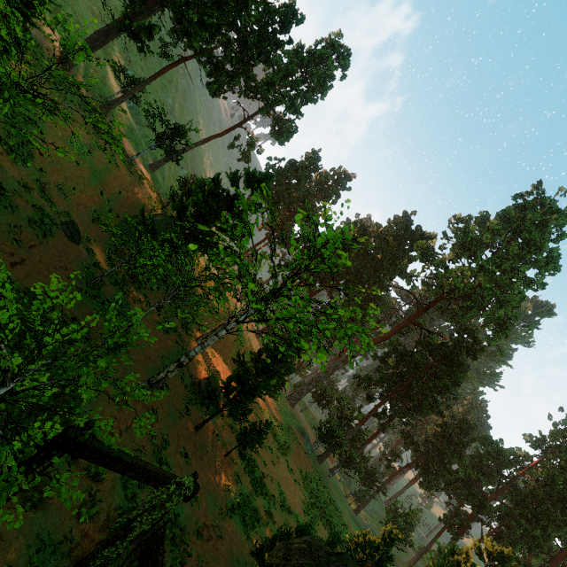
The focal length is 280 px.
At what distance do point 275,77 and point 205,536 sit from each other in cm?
4185

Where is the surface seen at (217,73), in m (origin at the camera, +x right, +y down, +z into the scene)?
(-7.51, -23.94, 32.25)

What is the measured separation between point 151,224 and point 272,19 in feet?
92.1

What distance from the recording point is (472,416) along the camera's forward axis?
2440 inches

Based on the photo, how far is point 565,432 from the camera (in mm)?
42031

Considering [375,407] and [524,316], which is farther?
[524,316]

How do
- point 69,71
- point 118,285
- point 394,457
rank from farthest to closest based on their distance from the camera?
point 394,457
point 69,71
point 118,285

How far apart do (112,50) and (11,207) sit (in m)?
42.3

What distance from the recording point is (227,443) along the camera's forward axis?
20047 millimetres

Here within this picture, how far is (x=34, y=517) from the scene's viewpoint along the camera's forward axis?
276 inches

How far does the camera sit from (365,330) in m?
15.9

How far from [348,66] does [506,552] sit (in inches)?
2110

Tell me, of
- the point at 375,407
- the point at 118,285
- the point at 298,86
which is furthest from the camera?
the point at 375,407

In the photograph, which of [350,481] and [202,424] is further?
[350,481]

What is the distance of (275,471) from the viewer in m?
24.5

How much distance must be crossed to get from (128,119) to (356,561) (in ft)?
152

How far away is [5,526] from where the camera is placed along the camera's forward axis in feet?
21.0

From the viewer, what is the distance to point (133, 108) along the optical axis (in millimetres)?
40500

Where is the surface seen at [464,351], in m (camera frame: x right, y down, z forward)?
(26.40, 9.88, 41.31)

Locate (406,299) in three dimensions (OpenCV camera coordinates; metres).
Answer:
(29.62, 3.96, 68.44)

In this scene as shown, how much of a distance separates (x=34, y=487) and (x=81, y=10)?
5159cm

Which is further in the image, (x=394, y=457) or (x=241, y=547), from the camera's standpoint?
(x=394, y=457)

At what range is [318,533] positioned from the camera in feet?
78.4
